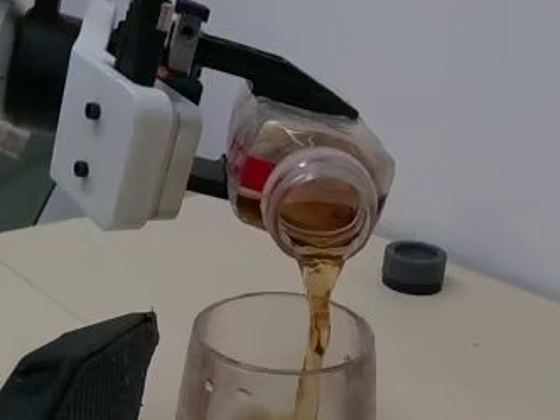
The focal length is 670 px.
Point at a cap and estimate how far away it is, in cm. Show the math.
Pixel: (414, 267)
Endpoints: (383, 268), (446, 268)
Size in pixels = 446 - 383 = 63 px
Physical size: about 5.9 cm
Depth = focal length * physical size / size in pixels = 670 * 5.9 / 63 = 62.7 cm
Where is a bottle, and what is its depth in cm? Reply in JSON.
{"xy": [309, 174], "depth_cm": 19.7}
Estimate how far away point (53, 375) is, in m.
0.073
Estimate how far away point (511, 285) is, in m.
0.670
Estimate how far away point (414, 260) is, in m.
0.626
